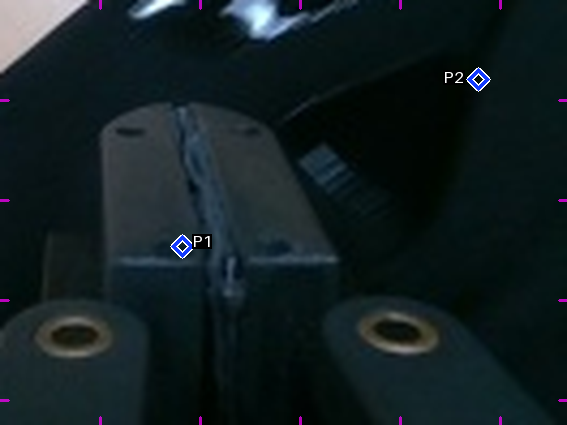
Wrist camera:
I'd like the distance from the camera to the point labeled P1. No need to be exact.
8 cm
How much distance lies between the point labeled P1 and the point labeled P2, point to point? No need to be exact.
7 cm
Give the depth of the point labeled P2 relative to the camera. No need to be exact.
13 cm
